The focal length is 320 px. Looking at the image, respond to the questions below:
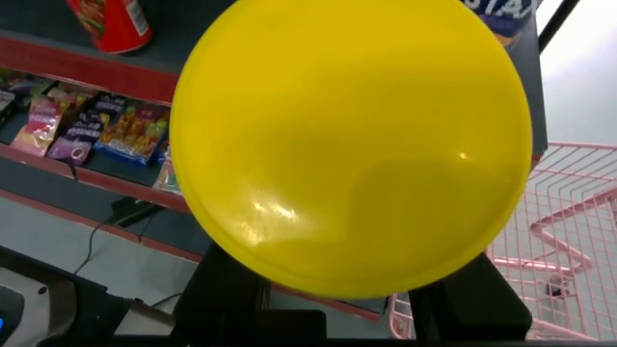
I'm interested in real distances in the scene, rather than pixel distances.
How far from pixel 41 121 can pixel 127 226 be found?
46.3 centimetres

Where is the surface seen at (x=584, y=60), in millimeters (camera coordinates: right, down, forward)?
(1476, -604, 1712)

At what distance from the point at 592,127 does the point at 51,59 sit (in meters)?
2.014

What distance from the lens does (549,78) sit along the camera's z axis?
1.669 metres

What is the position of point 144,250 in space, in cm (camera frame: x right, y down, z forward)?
(-61.7, 29.0, 120.5)

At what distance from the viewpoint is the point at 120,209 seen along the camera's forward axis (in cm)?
118.0

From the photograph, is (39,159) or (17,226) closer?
(39,159)

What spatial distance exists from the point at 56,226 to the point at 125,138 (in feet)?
2.509

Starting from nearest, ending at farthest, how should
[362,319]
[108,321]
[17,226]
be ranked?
[108,321] → [362,319] → [17,226]

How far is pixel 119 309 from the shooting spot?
1.043ft

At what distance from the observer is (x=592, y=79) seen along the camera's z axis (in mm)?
1651

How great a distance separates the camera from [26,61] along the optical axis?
422 mm

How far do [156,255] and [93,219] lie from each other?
0.875 ft

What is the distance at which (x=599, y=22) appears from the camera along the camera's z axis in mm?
1834

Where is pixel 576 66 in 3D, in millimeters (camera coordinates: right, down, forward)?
(1423, -564, 1697)

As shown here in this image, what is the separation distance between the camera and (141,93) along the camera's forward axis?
390mm

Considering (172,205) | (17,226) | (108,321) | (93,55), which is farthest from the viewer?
(17,226)

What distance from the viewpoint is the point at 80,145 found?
828mm

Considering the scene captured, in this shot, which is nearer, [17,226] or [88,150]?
[88,150]

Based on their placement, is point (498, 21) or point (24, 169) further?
point (24, 169)

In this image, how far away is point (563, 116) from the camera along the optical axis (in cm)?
155.7

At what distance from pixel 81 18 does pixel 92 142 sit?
59.4cm

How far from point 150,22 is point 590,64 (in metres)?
2.163
